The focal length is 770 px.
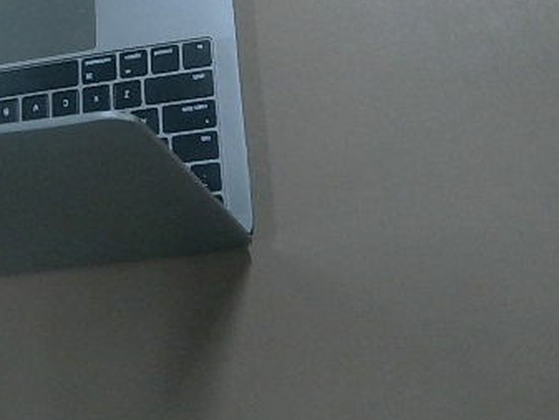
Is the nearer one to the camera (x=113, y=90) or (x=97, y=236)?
(x=97, y=236)

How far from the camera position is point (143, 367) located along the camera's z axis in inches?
16.31

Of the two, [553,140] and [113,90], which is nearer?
[553,140]

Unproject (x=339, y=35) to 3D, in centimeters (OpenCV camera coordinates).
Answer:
(3.4, -9.9, 43.5)

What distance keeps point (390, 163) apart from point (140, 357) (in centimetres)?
17.0

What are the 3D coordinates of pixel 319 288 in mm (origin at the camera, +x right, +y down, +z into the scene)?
(21, 41, 410)

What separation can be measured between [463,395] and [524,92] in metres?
0.16

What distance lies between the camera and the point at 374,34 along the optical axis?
1.419 ft

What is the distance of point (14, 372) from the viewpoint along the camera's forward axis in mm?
423

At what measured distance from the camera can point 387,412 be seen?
0.39m

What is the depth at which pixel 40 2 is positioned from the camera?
45.6 cm

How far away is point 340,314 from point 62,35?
23.1 cm

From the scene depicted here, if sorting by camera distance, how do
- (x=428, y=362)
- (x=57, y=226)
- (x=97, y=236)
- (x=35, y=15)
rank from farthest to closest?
(x=35, y=15) → (x=428, y=362) → (x=97, y=236) → (x=57, y=226)

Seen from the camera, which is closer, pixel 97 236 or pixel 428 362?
pixel 97 236

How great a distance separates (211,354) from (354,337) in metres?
0.07

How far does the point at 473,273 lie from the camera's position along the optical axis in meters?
0.40

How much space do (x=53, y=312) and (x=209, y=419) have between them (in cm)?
10.5

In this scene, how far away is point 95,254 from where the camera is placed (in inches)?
15.71

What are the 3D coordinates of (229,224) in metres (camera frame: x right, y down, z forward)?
(-0.023, 0.007, 0.361)

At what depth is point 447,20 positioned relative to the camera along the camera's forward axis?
42.8 centimetres

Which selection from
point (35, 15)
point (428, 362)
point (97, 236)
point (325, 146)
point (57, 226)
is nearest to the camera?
point (57, 226)

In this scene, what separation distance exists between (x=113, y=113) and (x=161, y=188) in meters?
0.08

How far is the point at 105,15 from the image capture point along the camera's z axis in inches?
17.63
